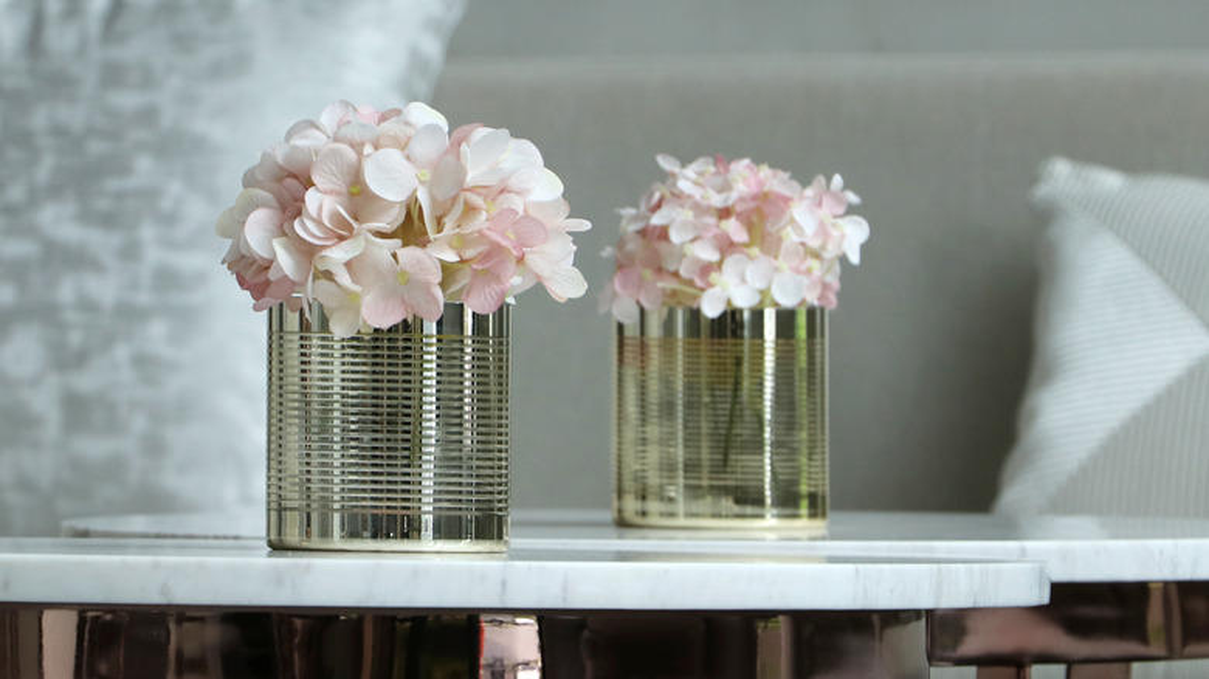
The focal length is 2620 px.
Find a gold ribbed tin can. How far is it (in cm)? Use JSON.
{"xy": [388, 433], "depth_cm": 106.8}
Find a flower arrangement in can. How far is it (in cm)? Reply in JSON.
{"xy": [399, 219], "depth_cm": 105.9}
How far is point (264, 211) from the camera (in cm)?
107.1
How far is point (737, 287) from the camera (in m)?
1.413
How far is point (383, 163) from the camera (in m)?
1.051
